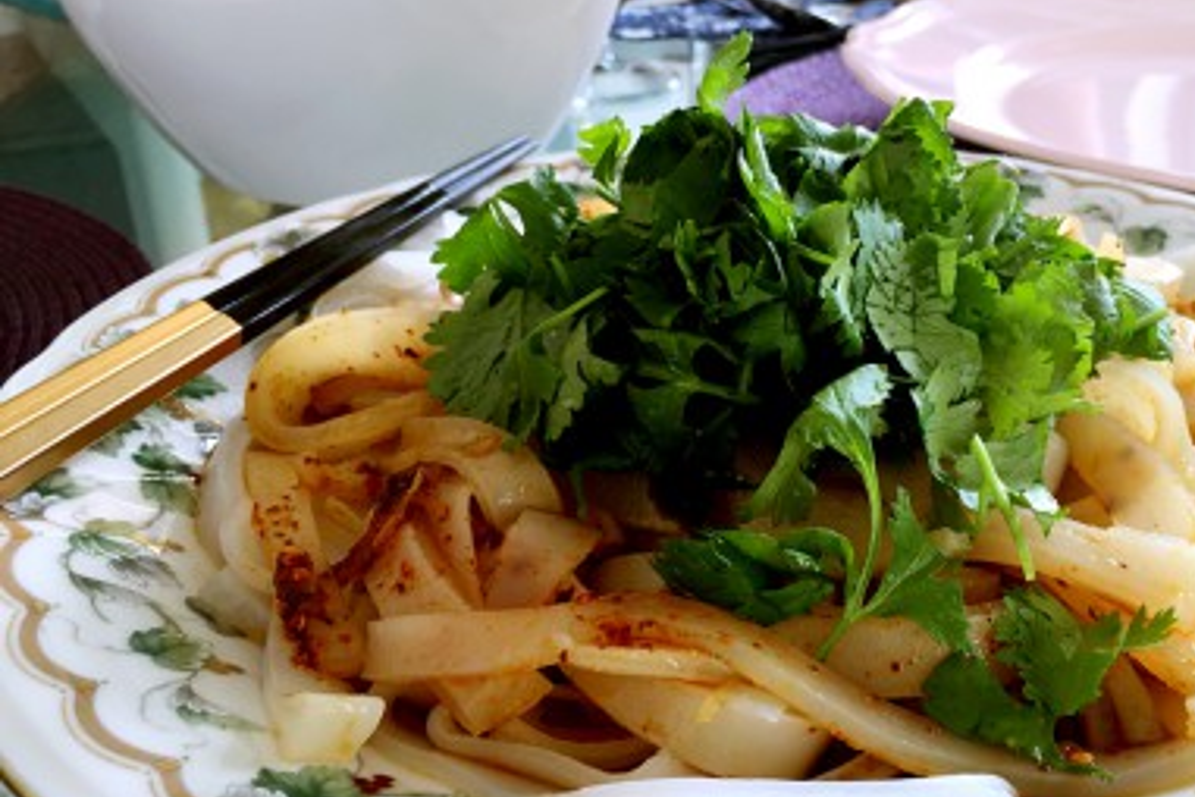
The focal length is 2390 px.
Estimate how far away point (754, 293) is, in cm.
34.8
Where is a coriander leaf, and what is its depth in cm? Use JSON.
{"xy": [1039, 669], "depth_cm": 34.0}
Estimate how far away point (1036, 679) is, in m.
0.340
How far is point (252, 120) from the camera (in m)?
0.484
